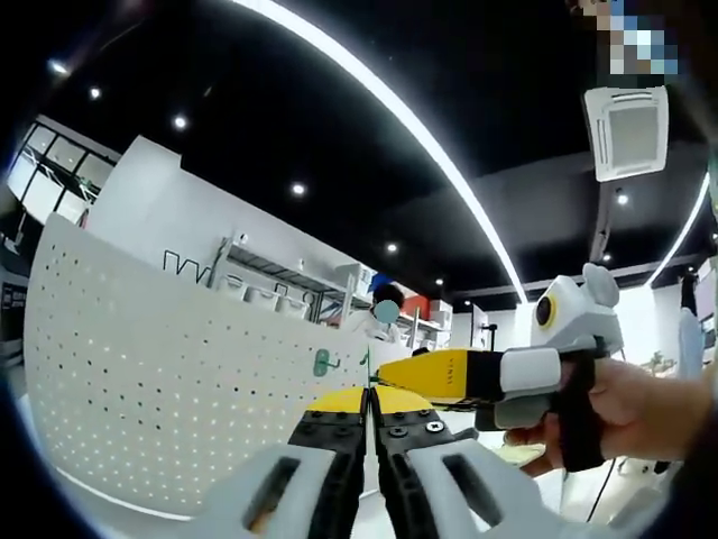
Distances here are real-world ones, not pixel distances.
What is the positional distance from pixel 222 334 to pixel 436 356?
25.3cm

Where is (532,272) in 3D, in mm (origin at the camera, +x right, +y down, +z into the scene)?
(3322, -58, 3872)

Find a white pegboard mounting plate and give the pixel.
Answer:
(169, 382)

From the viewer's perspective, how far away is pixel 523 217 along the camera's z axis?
264.4 cm

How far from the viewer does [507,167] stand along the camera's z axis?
2042 mm

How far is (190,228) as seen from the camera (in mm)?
2048

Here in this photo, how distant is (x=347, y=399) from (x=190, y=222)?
110.45 inches

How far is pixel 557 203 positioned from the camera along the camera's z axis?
2220 mm

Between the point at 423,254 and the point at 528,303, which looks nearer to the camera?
the point at 423,254

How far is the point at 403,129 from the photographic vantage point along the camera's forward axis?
1.950 m

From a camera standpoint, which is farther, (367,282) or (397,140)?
(367,282)

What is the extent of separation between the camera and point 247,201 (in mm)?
2614

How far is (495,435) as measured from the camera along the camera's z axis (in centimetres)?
78.7

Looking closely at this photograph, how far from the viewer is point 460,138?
191.2cm

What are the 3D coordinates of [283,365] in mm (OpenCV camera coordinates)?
(-114, 126, 301)

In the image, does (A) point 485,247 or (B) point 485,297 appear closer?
(A) point 485,247

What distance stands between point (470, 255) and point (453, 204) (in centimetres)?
137.3

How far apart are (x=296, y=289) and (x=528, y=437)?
307.8 centimetres
